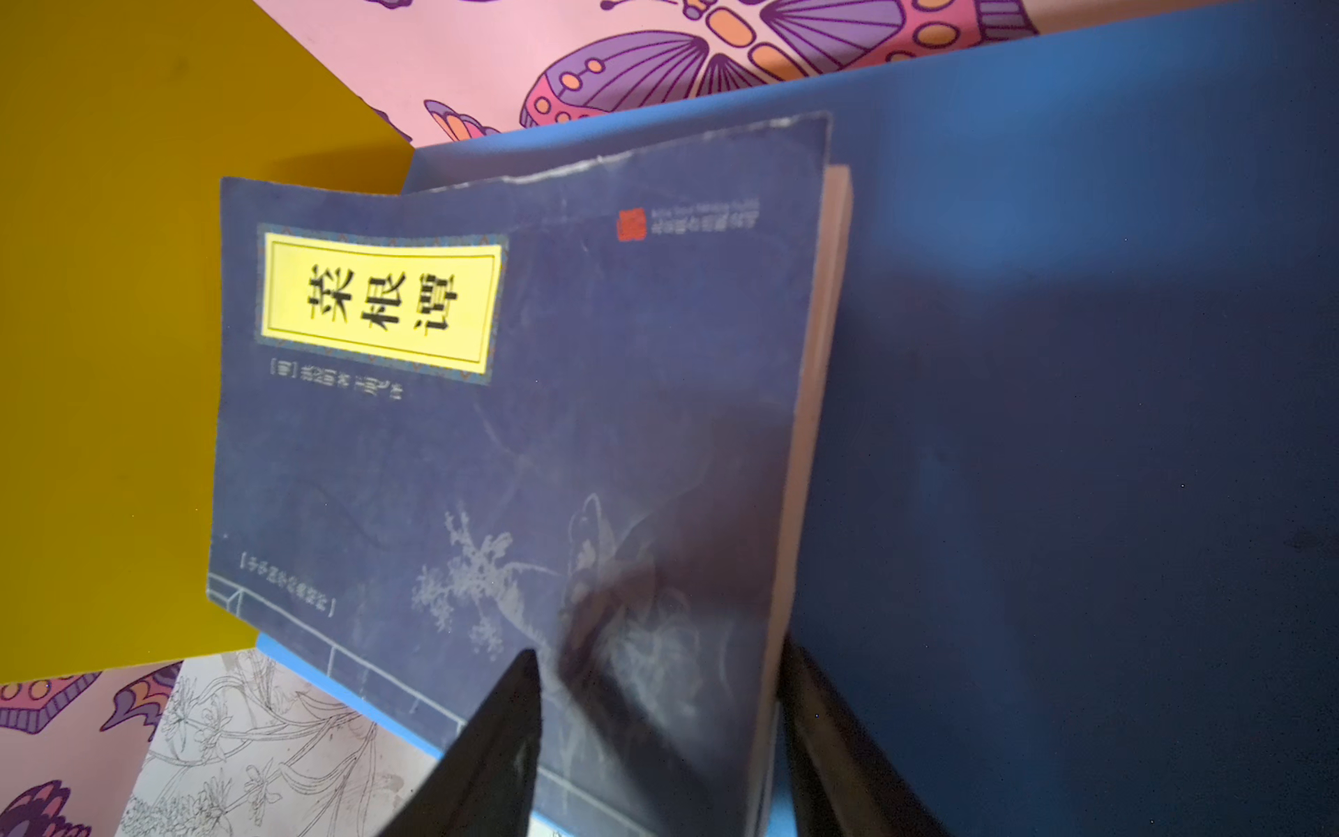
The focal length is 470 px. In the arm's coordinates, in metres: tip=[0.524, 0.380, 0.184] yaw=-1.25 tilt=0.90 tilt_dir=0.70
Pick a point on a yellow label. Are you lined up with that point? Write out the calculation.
Yellow label: at (402, 303)
Going straight down, the gripper lands at: (652, 676)
Error right in the image: about -0.063 m
Error up in the image: about 0.083 m
Image right, in the arm's axes = (cos(yaw), sin(yaw)) = (cos(-1.25), sin(-1.25)) = (0.315, -0.949)
Image up, in the arm's axes = (-sin(yaw), cos(yaw)) = (0.949, 0.315)
Move = error right * image right + error up * image up = -0.063 * (0.315, -0.949) + 0.083 * (0.949, 0.315) = (0.059, 0.086) m
Goal = tip + move = (0.524, 0.380) + (0.059, 0.086) = (0.583, 0.466) m
Distance to move = sqrt(0.059^2 + 0.086^2) = 0.104 m
Lined up (within 0.02 m)? 0.104 >= 0.02, so no
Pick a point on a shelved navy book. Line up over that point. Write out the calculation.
Shelved navy book: at (527, 364)
Going straight down, the gripper lands at: (652, 676)
Error right in the image: about -0.023 m
Error up in the image: about 0.060 m
Image right, in the arm's axes = (cos(yaw), sin(yaw)) = (cos(-1.25), sin(-1.25)) = (0.315, -0.949)
Image up, in the arm's axes = (-sin(yaw), cos(yaw)) = (0.949, 0.315)
Move = error right * image right + error up * image up = -0.023 * (0.315, -0.949) + 0.060 * (0.949, 0.315) = (0.050, 0.041) m
Goal = tip + move = (0.524, 0.380) + (0.050, 0.041) = (0.574, 0.421) m
Distance to move = sqrt(0.050^2 + 0.041^2) = 0.065 m
Lined up before the move (within 0.02 m)? 0.065 >= 0.02, so no
